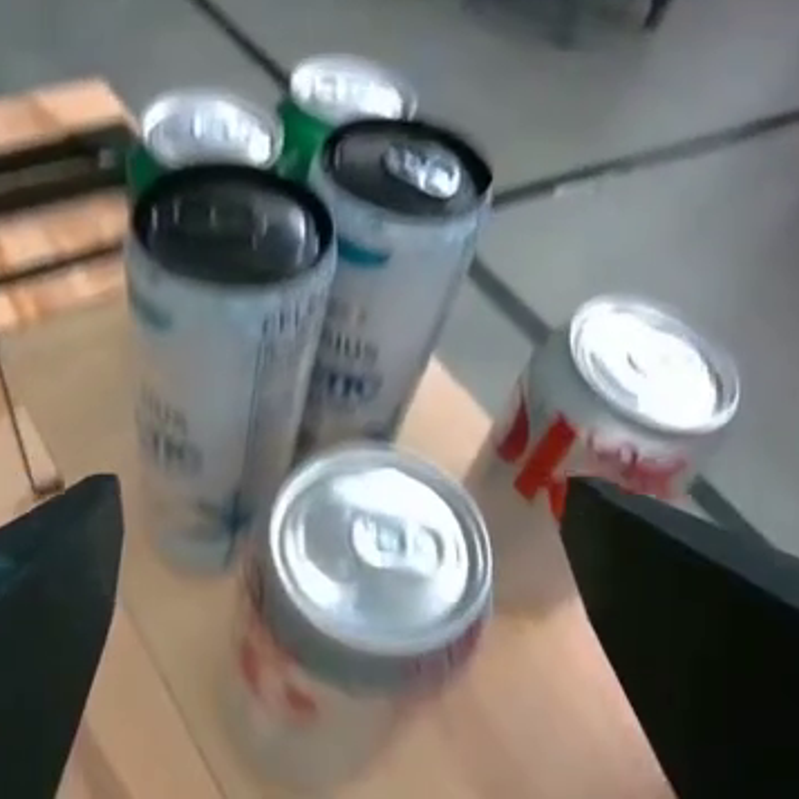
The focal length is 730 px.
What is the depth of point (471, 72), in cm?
266.1
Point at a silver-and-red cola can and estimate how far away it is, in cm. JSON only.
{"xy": [618, 417], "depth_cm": 21.5}
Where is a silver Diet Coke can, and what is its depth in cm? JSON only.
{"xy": [365, 605], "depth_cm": 16.4}
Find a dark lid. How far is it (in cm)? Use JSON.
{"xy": [231, 224], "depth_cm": 18.8}
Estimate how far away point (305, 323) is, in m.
0.19
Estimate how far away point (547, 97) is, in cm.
261.8
